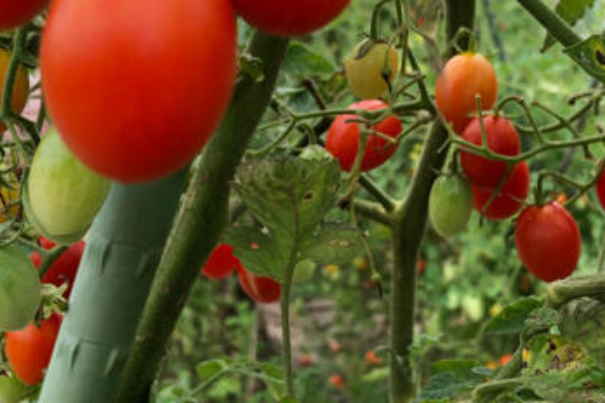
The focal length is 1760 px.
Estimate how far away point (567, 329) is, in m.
0.517
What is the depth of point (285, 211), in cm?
57.2
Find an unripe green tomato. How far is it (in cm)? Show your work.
Location: (61, 191)
Opposite edges: (51, 131), (72, 242)
Span in the image = √((72 - 51)² + (242 - 131)²) = 113 px
True span ≈ 3.1 cm
Distance = focal length × true span / span in the image = 1760 × 3.1 / 113 = 48.3 cm
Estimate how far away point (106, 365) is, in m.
0.558
